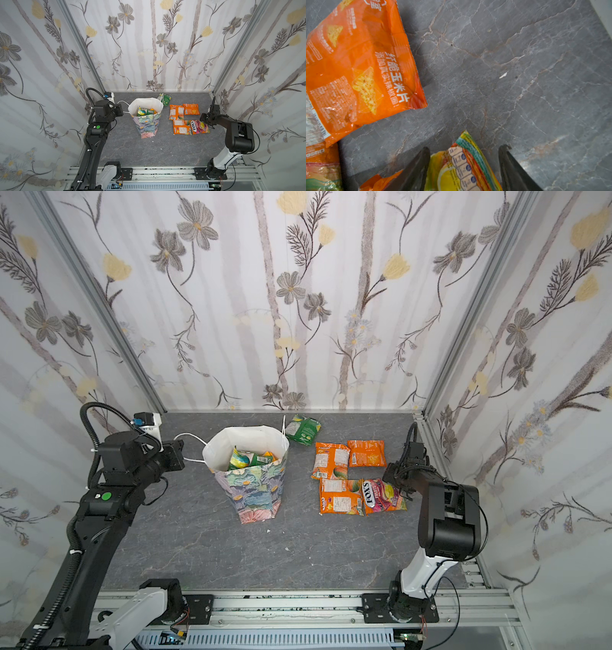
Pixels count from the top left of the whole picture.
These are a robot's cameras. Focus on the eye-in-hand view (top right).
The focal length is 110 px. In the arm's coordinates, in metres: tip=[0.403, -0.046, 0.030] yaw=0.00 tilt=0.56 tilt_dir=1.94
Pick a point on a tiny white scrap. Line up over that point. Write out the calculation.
Tiny white scrap: at (503, 75)
Spot straight below the gripper: (461, 153)
Gap right in the image ≈ 0.039 m
Gap up in the image ≈ 0.067 m
Image right, in the arm's axes = (cos(yaw), sin(yaw)) = (cos(0.00), sin(0.00)) = (1.000, 0.000)
Image up, in the arm's axes = (-sin(yaw), cos(yaw)) = (0.000, 1.000)
Move = gap right · image right + gap up · image up = 0.039 · (1.000, 0.000) + 0.067 · (0.000, 1.000) = (0.039, 0.067) m
New position = tip + move = (0.403, -0.046) + (0.039, 0.067) = (0.442, 0.021) m
Length of the move = √(0.039² + 0.067²) = 0.078 m
Lined up to begin with (within 0.02 m)? 0.078 ≥ 0.02, so no
